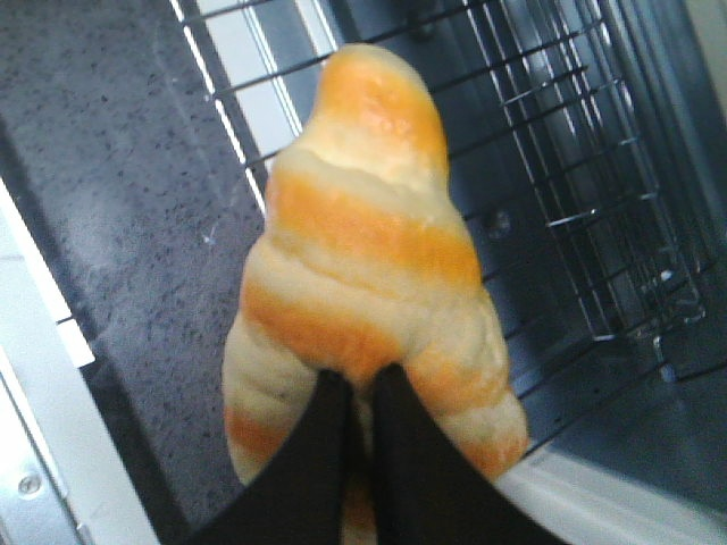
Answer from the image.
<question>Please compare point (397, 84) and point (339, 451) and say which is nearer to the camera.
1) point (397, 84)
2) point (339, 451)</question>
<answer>2) point (339, 451)</answer>
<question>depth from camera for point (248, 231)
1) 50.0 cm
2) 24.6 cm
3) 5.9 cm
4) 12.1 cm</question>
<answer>2) 24.6 cm</answer>
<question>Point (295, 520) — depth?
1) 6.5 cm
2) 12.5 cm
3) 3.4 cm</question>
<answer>1) 6.5 cm</answer>
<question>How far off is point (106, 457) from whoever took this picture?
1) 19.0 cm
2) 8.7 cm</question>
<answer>1) 19.0 cm</answer>
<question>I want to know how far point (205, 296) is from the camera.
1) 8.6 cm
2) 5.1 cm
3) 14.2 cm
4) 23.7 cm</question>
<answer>4) 23.7 cm</answer>
